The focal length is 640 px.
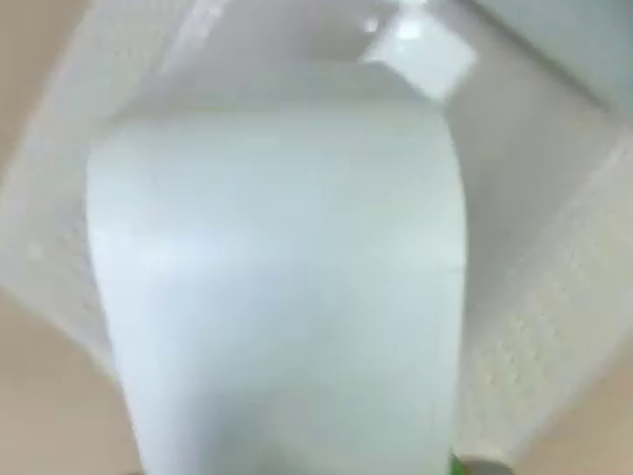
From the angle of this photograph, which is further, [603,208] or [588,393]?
[588,393]

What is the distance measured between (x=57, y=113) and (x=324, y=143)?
0.177 meters

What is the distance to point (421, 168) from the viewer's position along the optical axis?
0.074 m

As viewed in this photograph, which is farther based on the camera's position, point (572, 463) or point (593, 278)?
point (572, 463)

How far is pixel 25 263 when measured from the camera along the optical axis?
238 mm

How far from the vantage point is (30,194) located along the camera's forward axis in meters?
0.237

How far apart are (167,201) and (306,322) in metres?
0.022

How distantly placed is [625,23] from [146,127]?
163 millimetres

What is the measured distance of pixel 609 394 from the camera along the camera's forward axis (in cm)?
30.2

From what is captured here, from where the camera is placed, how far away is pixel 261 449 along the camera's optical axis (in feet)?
0.272

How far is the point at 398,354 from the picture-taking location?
7.9cm

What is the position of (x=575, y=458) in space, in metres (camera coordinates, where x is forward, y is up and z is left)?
(0.316, -0.119, -0.144)

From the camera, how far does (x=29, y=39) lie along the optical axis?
0.272m

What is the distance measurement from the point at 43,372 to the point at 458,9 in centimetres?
28.5

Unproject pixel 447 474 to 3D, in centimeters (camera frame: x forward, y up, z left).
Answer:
(8.9, -3.5, -2.0)

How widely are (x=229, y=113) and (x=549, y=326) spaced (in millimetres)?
257

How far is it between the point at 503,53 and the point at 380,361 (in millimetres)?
212

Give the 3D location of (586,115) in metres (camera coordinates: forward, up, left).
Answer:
(0.260, 0.053, -0.119)

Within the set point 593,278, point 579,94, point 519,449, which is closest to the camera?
point 579,94

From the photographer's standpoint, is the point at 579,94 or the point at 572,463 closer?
the point at 579,94

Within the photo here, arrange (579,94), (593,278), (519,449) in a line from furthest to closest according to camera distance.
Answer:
(519,449), (593,278), (579,94)

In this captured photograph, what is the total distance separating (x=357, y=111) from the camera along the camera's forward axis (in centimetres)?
7.6

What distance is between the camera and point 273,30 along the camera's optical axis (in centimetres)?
26.3
